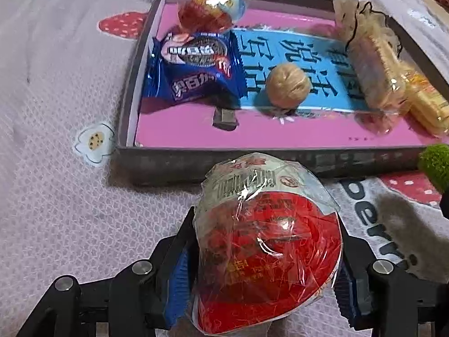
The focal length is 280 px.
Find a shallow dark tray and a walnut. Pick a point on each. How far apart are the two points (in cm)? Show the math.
Shallow dark tray: pixel (307, 131), depth: about 20.4 cm
Walnut: pixel (288, 85), depth: about 19.2 cm
Offset across the image: about 3.6 cm
Depth offset = 20.4 - 19.2 = 1.2 cm
Total distance = sqrt(offset across the image^2 + depth offset^2) = sqrt(3.6^2 + 1.2^2) = 3.8 cm
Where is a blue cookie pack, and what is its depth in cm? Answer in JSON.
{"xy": [194, 68], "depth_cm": 18.2}
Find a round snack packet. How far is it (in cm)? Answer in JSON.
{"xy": [266, 230], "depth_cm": 7.6}
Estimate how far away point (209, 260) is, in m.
0.080
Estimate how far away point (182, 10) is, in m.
0.218
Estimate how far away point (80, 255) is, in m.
0.111
